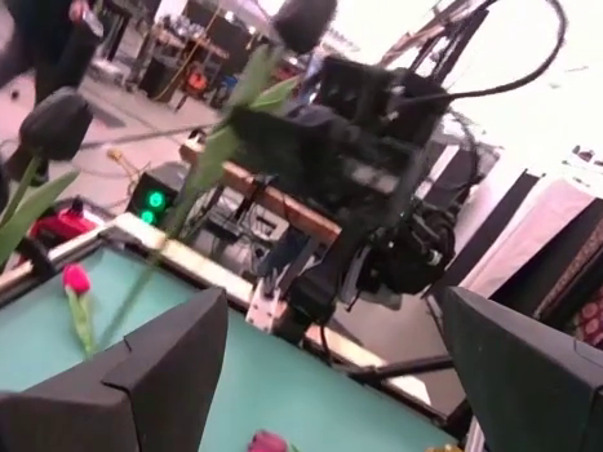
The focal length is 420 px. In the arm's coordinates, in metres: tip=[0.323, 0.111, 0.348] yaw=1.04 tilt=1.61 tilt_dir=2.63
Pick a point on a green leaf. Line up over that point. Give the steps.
Green leaf: pixel (8, 236)
Where the gripper would land: below the image
Offset right in the image ≈ -0.145 m
Offset up in the image ≈ 0.122 m
Image right, in the arm's axes = (cos(yaw), sin(yaw)) = (cos(1.04), sin(1.04)) = (0.506, 0.862)
Image up, in the arm's axes = (-sin(yaw), cos(yaw)) = (-0.862, 0.506)
Move = offset right * image right + offset up * image up = -0.145 * (0.506, 0.862) + 0.122 * (-0.862, 0.506) = (-0.179, -0.063) m
Goal = tip + move = (0.323, 0.111) + (-0.179, -0.063) = (0.144, 0.048) m
Length of the move = sqrt((-0.179)^2 + (-0.063)^2) = 0.190 m
Lined up to begin with (within 0.02 m)? 0.190 >= 0.02, so no
